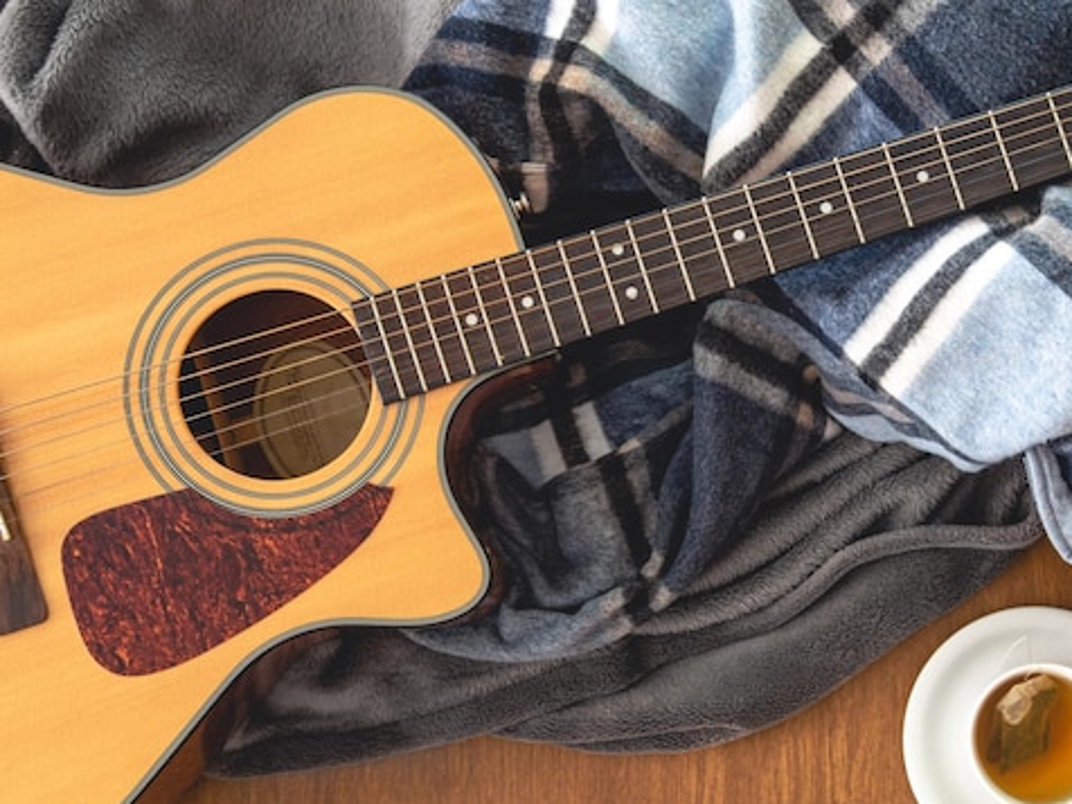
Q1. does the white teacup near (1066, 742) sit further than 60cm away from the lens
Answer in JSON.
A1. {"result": true}

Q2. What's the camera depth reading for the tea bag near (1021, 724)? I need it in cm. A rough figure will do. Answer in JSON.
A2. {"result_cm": 101}

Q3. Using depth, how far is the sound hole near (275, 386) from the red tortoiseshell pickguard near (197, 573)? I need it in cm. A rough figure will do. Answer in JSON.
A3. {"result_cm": 12}

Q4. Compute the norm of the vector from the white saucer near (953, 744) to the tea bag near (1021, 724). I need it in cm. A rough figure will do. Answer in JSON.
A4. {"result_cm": 5}

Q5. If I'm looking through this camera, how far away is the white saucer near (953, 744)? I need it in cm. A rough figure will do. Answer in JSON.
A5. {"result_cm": 105}

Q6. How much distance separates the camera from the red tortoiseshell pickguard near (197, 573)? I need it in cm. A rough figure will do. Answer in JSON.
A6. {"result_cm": 98}

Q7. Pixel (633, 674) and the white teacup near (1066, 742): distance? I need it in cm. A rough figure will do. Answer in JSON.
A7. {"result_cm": 24}

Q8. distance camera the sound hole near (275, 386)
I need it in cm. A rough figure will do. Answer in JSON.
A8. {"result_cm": 104}

